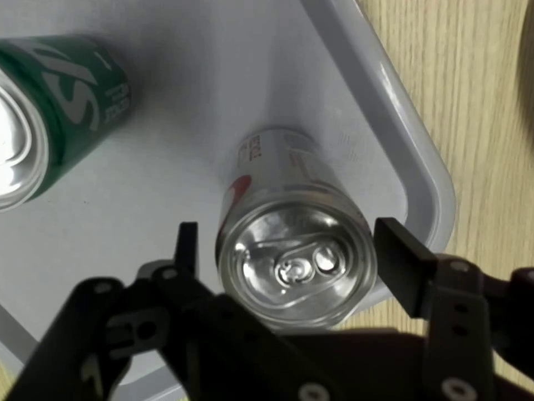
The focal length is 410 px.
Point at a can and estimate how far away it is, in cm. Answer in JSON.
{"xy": [4, 106], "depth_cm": 12.5}
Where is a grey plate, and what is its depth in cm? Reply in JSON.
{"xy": [239, 73], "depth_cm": 21.8}
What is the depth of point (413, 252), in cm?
13.0
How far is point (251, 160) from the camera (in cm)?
18.4
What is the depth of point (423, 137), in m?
0.210
